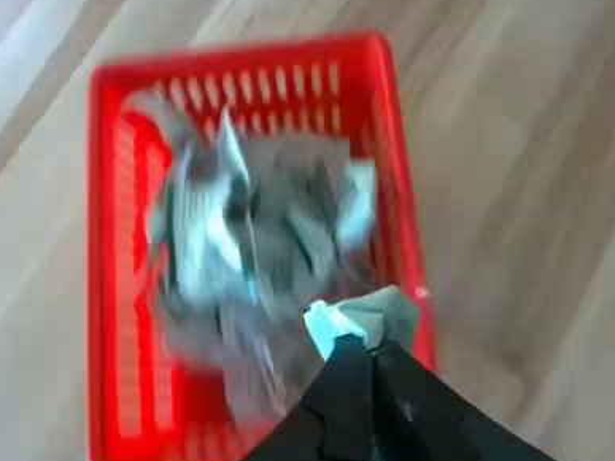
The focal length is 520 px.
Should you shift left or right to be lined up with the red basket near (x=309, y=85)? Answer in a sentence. With respect to the fingers, the red basket is located on the left.
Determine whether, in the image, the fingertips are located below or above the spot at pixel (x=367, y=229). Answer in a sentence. In the image, the fingertips are below the spot at pixel (x=367, y=229).
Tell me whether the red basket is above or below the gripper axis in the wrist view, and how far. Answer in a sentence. To line the gripper up with the red basket in its own frame, it must move 59 millimeters up.
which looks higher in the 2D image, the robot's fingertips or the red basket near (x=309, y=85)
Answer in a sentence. In the 2D image, the red basket near (x=309, y=85) appears higher than the robot's fingertips.
